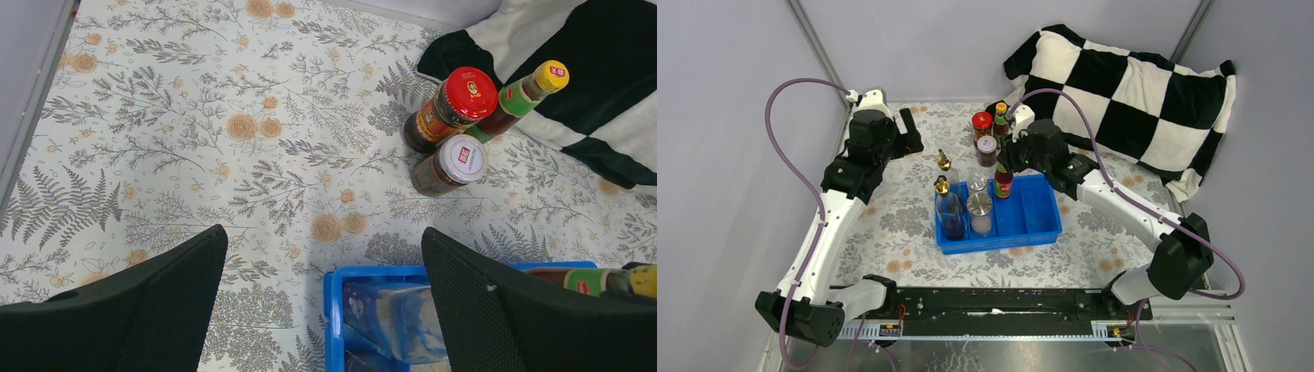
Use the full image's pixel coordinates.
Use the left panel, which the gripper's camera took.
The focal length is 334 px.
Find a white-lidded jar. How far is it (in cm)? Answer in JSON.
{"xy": [452, 164], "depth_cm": 40.2}
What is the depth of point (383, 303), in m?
0.300
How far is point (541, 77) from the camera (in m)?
0.345
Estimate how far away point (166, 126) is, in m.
0.441
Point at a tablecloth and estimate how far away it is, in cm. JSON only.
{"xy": [194, 139], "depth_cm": 44.4}
